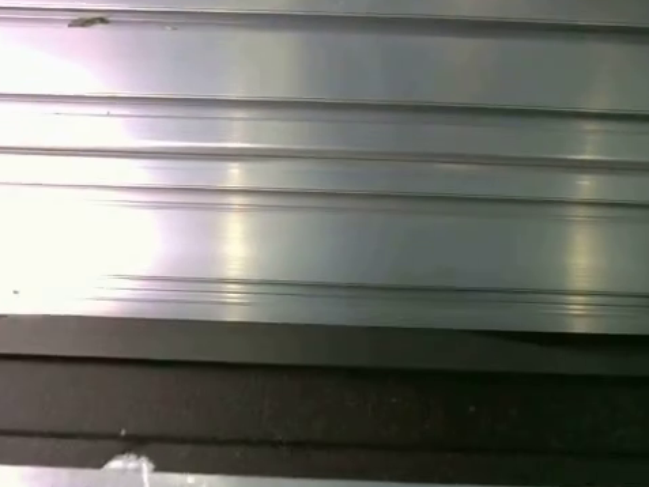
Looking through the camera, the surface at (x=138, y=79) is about 253 mm away.
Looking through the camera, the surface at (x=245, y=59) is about 247 mm away.
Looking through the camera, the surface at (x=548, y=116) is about 233 mm away.
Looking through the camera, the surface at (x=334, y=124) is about 243 mm away.
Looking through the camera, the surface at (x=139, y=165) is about 252 mm away.
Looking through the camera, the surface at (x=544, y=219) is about 230 mm away.
